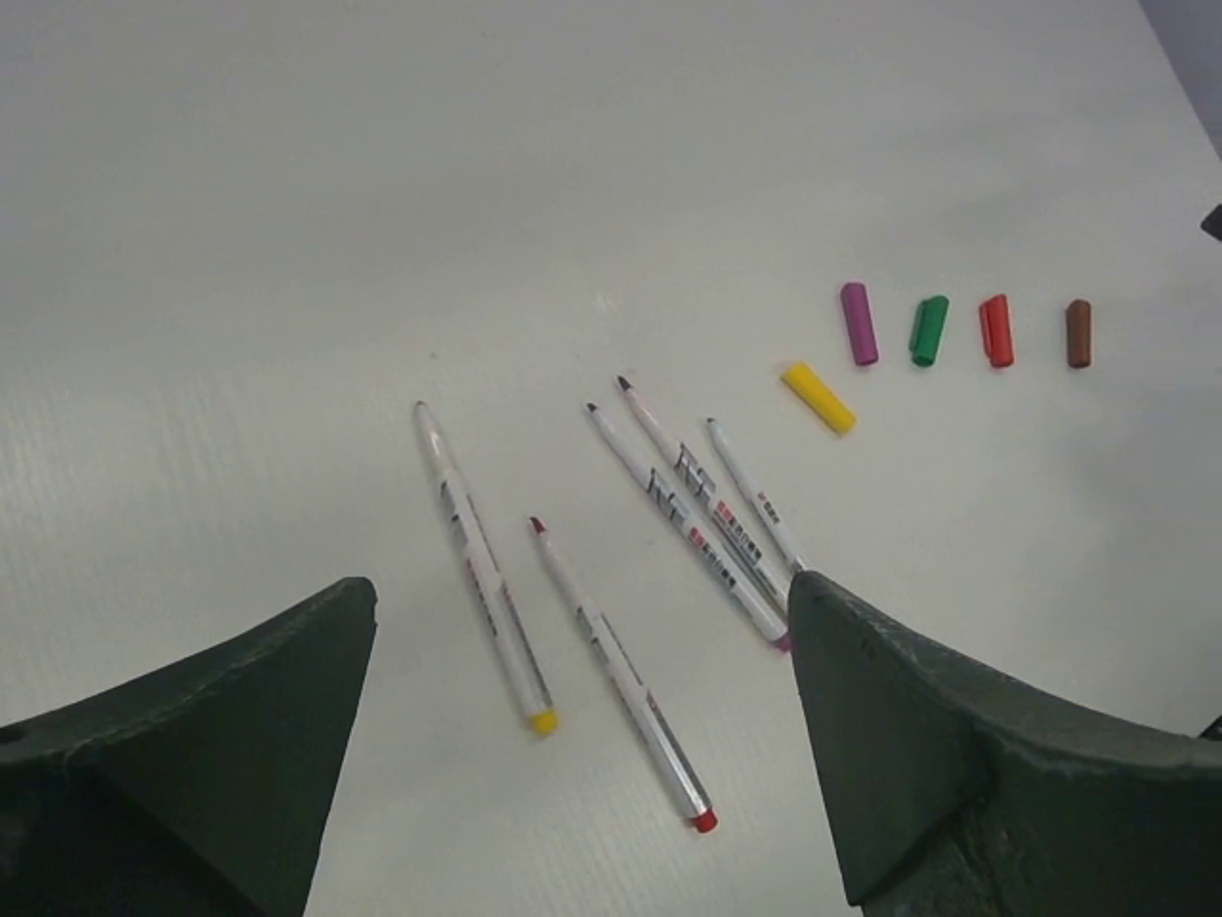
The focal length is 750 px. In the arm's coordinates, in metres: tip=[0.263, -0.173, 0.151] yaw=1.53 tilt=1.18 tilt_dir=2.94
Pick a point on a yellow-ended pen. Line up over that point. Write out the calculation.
Yellow-ended pen: at (482, 566)
Spot straight below the gripper: (457, 642)
Error right in the picture ~ 0.006 m
Error up in the picture ~ 0.027 m
Picture right, in the arm's axes = (cos(yaw), sin(yaw)) = (cos(1.53), sin(1.53)) = (0.041, 0.999)
Picture up, in the arm's axes = (-sin(yaw), cos(yaw)) = (-0.999, 0.041)
Move = error right * picture right + error up * picture up = 0.006 * (0.041, 0.999) + 0.027 * (-0.999, 0.041) = (-0.027, 0.007) m
New position = tip + move = (0.263, -0.173) + (-0.027, 0.007) = (0.236, -0.166) m
Distance to move = sqrt((-0.027)**2 + 0.007**2) = 0.028 m
Already lined up (within 0.02 m)? 0.028 >= 0.02, so no
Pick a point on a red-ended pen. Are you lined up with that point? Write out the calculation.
Red-ended pen: at (615, 669)
Spot straight below the gripper: (457, 642)
Error right in the picture ~ 0.058 m
Error up in the picture ~ -0.009 m
Picture right, in the arm's axes = (cos(yaw), sin(yaw)) = (cos(1.53), sin(1.53)) = (0.041, 0.999)
Picture up, in the arm's axes = (-sin(yaw), cos(yaw)) = (-0.999, 0.041)
Move = error right * picture right + error up * picture up = 0.058 * (0.041, 0.999) + (-0.009) * (-0.999, 0.041) = (0.011, 0.058) m
New position = tip + move = (0.263, -0.173) + (0.011, 0.058) = (0.274, -0.115) m
Distance to move = sqrt(0.011**2 + 0.058**2) = 0.059 m
Lined up (within 0.02 m)? 0.059 >= 0.02, so no
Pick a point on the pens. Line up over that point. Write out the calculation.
Pens: at (577, 595)
Spot straight below the gripper: (457, 642)
Error right in the picture ~ 0.043 m
Error up in the picture ~ 0.019 m
Picture right, in the arm's axes = (cos(yaw), sin(yaw)) = (cos(1.53), sin(1.53)) = (0.041, 0.999)
Picture up, in the arm's axes = (-sin(yaw), cos(yaw)) = (-0.999, 0.041)
Move = error right * picture right + error up * picture up = 0.043 * (0.041, 0.999) + 0.019 * (-0.999, 0.041) = (-0.017, 0.044) m
New position = tip + move = (0.263, -0.173) + (-0.017, 0.044) = (0.246, -0.129) m
Distance to move = sqrt((-0.017)**2 + 0.044**2) = 0.047 m
Already lined up (within 0.02 m)? 0.047 >= 0.02, so no
